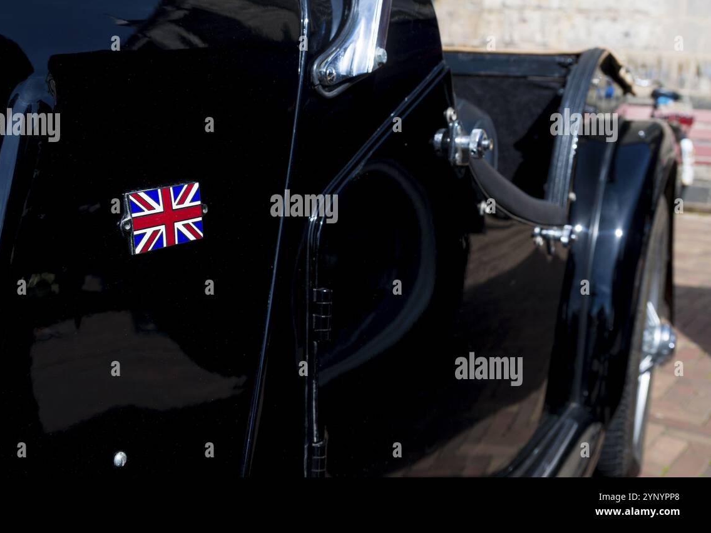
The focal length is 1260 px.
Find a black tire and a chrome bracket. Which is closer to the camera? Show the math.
Black tire: at (627, 408), depth ~ 192.6 cm
Chrome bracket: at (460, 142), depth ~ 138.8 cm
Comparison: 138.8 < 192.6
Closer: chrome bracket
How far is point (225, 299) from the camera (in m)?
1.14
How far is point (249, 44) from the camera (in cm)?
114.0
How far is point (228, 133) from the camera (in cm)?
112.7
